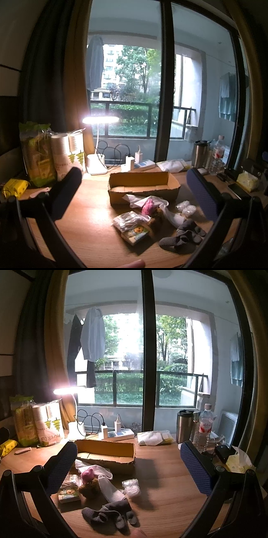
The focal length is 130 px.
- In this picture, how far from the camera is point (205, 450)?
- About 49.1 centimetres.
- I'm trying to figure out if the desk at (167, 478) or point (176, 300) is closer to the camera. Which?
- The desk at (167, 478).
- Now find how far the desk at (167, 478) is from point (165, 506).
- About 12.2 centimetres.
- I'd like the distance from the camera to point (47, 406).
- About 50.9 centimetres.
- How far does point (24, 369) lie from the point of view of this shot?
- About 51.2 centimetres.
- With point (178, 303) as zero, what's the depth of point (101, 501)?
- About -95.2 centimetres.
